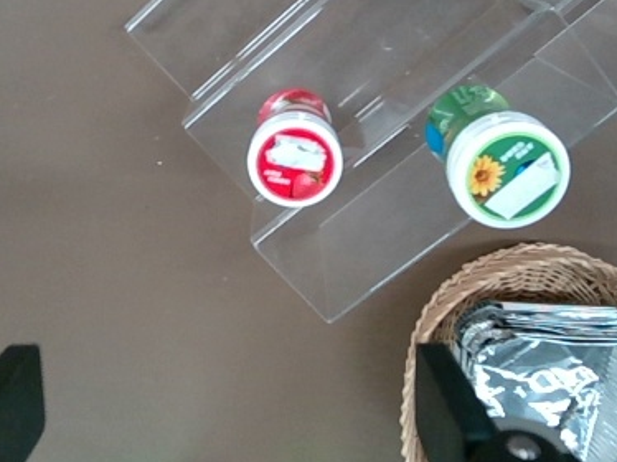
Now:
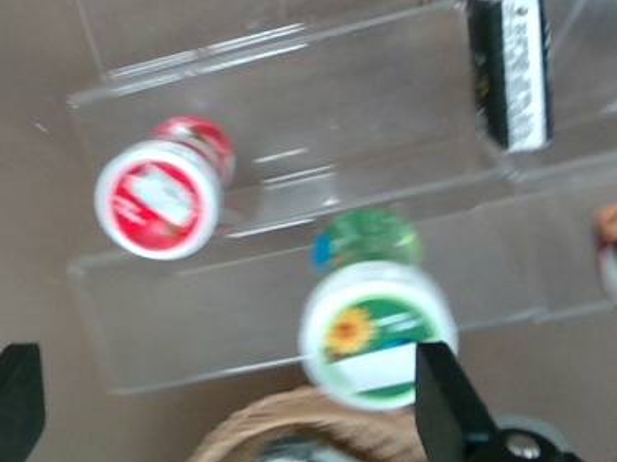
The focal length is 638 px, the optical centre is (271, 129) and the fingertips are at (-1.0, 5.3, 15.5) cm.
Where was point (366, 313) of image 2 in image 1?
[491, 157]
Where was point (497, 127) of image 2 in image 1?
out of view
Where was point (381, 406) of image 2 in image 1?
[537, 218]
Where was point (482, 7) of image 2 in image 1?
out of view
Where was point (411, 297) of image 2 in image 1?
[518, 129]
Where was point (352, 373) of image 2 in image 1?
[502, 205]
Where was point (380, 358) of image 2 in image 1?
[518, 183]
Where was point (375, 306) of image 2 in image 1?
[494, 148]
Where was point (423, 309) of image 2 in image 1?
[532, 134]
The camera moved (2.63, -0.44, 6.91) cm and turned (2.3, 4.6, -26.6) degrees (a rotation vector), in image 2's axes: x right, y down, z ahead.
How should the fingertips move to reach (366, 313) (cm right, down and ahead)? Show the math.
In image 1: (491, 157)
Lens distortion: small
Without the rotation = (491, 157) rotated by (-2.3, -4.6, 26.6) degrees = (397, 263)
Parallax in y = 263 − 313 = -50 px
Pixels from centre = 263 − 129 = 134 px
Depth = (focal length × move down − pixels from centre × move ahead) ÷ parallax = (638 × (-0.44) − 134 × 6.91) ÷ (-50) = (-280.72 − 925.94) ÷ (-50) = -1206.66 ÷ (-50) = 24.1 cm
Right of the camera = (x − centre x) × depth ÷ focal length = (366 − 271) × 24.1 ÷ 638 = 3.6 cm
Down from the camera = (y − centre y) × depth ÷ focal length = (313 − 129) × 24.1 ÷ 638 = 7.0 cm
From the fingertips = (right, down, depth) − fingertips = (3.6, 7.0, 24.1) − (-1.0, 5.3, 15.5) = (4.6, 1.7, 8.6) cm
Between the fingers? no
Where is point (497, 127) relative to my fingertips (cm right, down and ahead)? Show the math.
In image 1: out of view, so can't triangulate
Estimated depth ≈ 31.2 cm
Right of the camera = (x − centre x) × depth ÷ focal length = (497 − 271) × 31.2 ÷ 638 = 11.1 cm
Down from the camera = (y − centre y) × depth ÷ focal length = (127 − 129) × 31.2 ÷ 638 = -0.1 cm
From the fingertips = (right, down, depth) − fingertips = (11.1, -0.1, 31.2) − (-1.0, 5.3, 15.5) = (12.1, -5.4, 15.7) cm
Between the fingers? no
